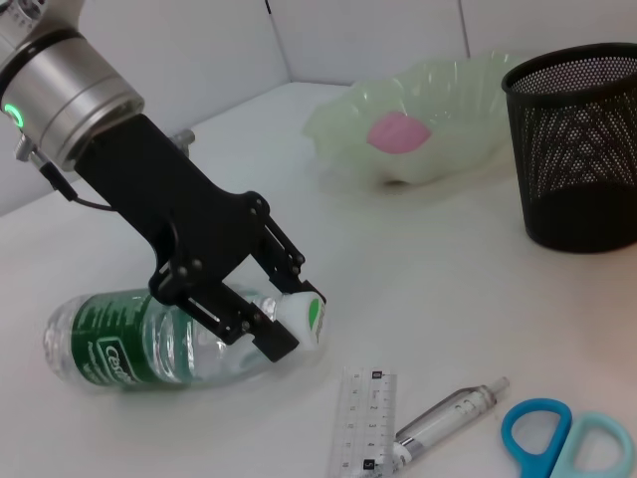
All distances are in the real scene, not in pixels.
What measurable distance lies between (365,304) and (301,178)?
0.25 metres

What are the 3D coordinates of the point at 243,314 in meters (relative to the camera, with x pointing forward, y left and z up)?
(0.301, 0.041, -0.037)

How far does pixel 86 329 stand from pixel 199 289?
9.9 cm

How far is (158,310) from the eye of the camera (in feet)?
1.10

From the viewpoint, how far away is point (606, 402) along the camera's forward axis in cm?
27.0

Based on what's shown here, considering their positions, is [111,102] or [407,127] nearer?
[111,102]

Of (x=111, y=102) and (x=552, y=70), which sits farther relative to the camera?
(x=552, y=70)

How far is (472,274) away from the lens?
38.5 cm

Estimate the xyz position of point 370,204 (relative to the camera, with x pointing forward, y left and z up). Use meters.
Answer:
(0.517, -0.039, 0.031)

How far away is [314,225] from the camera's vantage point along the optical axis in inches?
20.17

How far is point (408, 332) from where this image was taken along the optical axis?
354mm

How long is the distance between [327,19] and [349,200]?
0.38 metres

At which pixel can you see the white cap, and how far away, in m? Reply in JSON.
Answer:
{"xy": [302, 315], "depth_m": 0.323}

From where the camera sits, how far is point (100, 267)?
1.862 feet

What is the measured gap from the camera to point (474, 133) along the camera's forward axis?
50.7 centimetres

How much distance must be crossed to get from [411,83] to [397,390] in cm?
40.6

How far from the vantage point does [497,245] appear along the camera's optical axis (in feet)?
1.33

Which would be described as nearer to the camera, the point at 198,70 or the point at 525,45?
the point at 525,45
